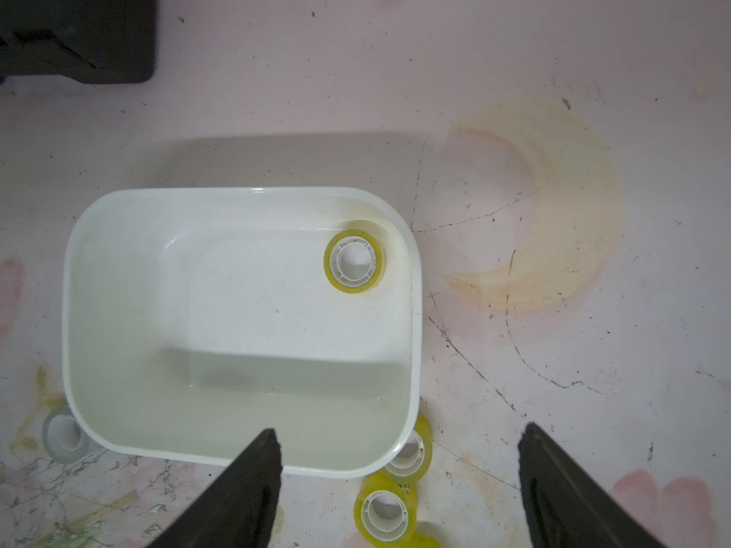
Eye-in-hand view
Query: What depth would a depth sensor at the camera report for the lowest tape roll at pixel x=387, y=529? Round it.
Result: roughly 0.24m
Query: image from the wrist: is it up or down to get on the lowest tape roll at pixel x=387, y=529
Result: down
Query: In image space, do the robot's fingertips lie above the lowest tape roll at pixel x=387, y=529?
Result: yes
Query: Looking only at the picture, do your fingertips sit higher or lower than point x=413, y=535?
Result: higher
